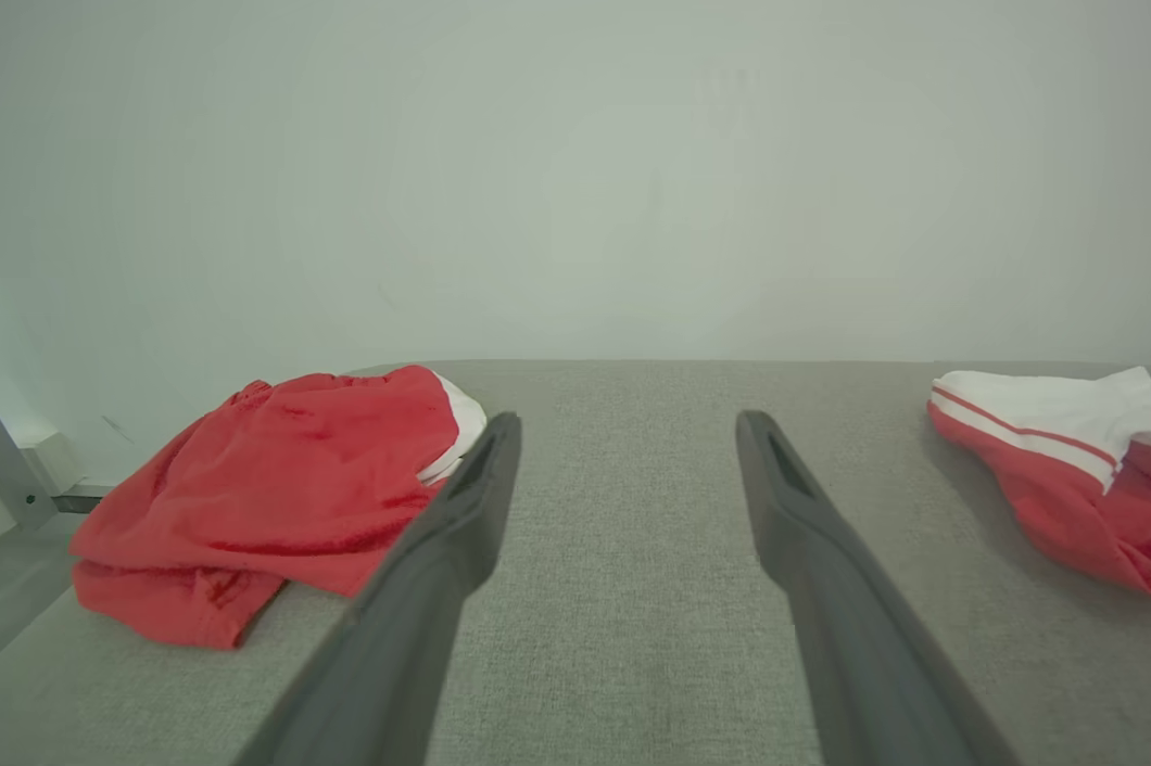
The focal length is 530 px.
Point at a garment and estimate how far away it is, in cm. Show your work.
Position in the image: (276, 497)
Opposite edges: (132, 627), (434, 373)
Size in the image = sqrt((434 - 132)**2 + (627 - 373)**2) = 395 px
Real size ~ 22.7 cm
Depth = focal length * real size / size in the image = 530 * 22.7 / 395 = 30.5 cm
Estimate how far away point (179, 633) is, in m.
0.228
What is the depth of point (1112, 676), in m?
0.207
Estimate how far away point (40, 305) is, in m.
0.658
